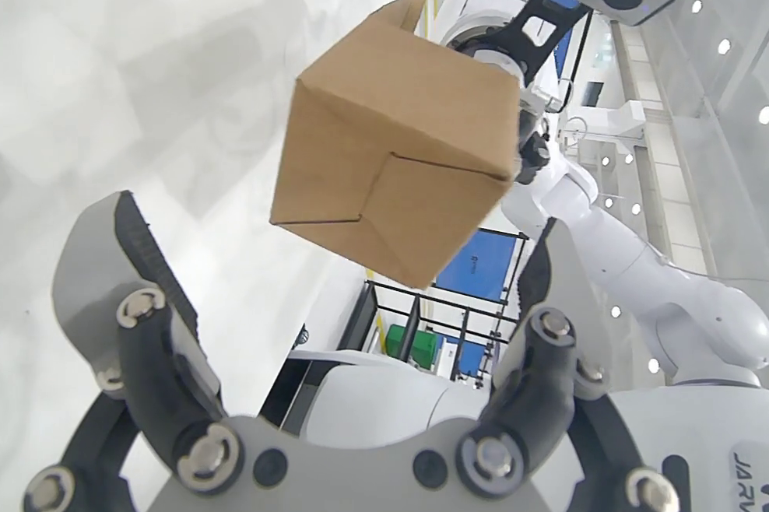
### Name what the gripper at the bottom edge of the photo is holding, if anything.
Nothing

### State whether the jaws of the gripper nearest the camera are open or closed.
Open

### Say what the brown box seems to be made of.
It seems to be made of cardboard.

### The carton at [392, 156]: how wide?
8.4 cm.

